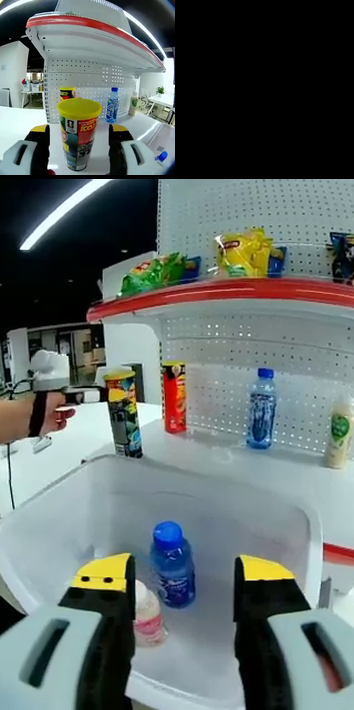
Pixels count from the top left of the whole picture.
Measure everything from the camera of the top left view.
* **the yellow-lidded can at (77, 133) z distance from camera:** 9.1 centimetres.
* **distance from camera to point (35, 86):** 197.7 centimetres.
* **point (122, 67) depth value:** 51.0 centimetres.
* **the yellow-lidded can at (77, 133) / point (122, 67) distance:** 54.2 centimetres.
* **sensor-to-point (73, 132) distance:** 9.2 centimetres.
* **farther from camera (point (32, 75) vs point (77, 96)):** Point (32, 75).
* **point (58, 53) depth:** 28.7 centimetres.
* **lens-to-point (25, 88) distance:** 185.6 centimetres.
